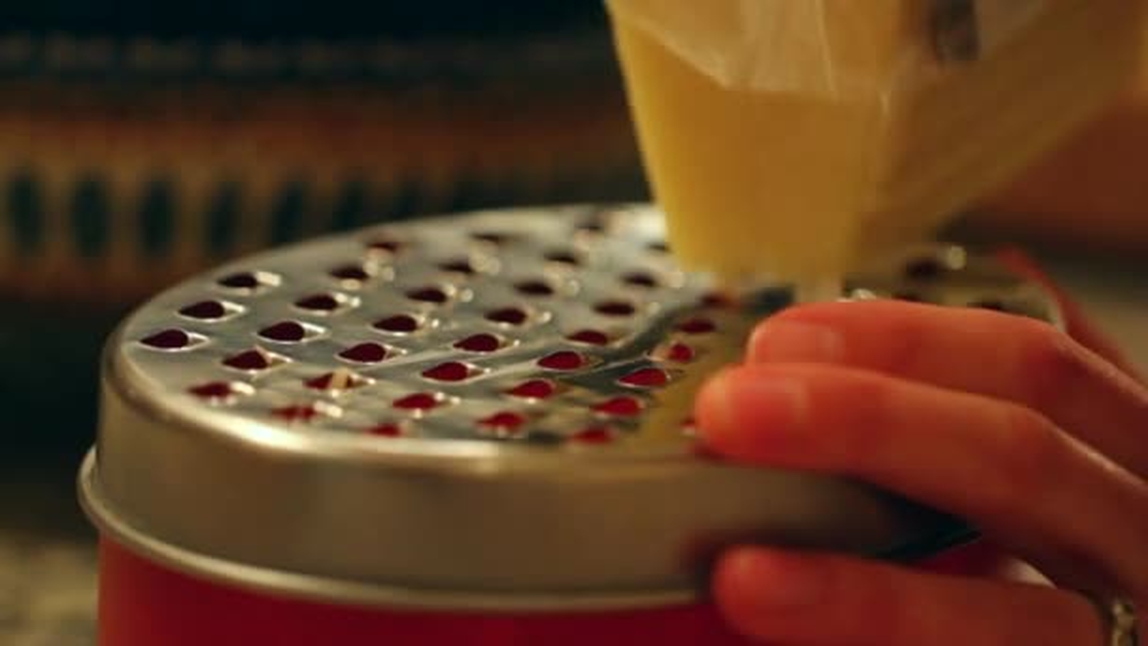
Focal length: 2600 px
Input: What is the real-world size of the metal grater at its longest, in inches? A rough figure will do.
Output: The estimate for the length of the metal grater is 5in.
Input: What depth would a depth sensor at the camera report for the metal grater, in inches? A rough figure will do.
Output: Along the camera's viewing axis, the metal grater is 13in out.
